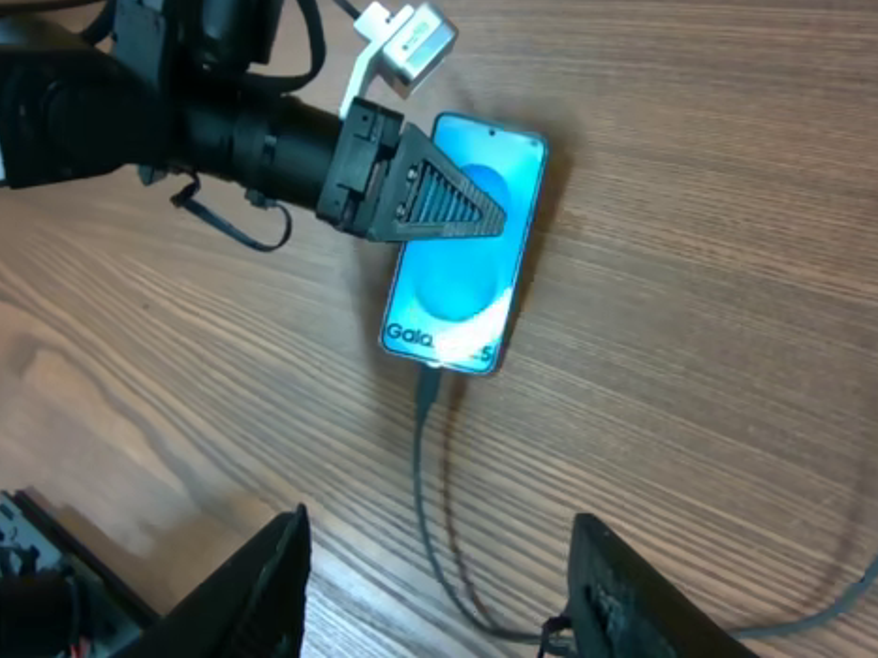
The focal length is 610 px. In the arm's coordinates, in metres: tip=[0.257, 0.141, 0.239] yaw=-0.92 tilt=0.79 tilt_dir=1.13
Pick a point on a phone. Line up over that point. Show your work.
Phone: at (450, 307)
Going straight down, the gripper lands at: (644, 499)
Offset right in the picture ≈ -0.096 m
Offset up in the picture ≈ 0.106 m
Picture right, in the arm's axes = (cos(yaw), sin(yaw)) = (cos(-0.92), sin(-0.92)) = (0.606, -0.796)
Picture up, in the arm's axes = (-sin(yaw), cos(yaw)) = (0.796, 0.606)
Move = offset right * picture right + offset up * picture up = -0.096 * (0.606, -0.796) + 0.106 * (0.796, 0.606) = (0.026, 0.141) m
Goal = tip + move = (0.257, 0.141) + (0.026, 0.141) = (0.283, 0.282) m
Distance to move = sqrt(0.026^2 + 0.141^2) = 0.143 m
Already lined up (within 0.02 m)? 0.143 >= 0.02, so no
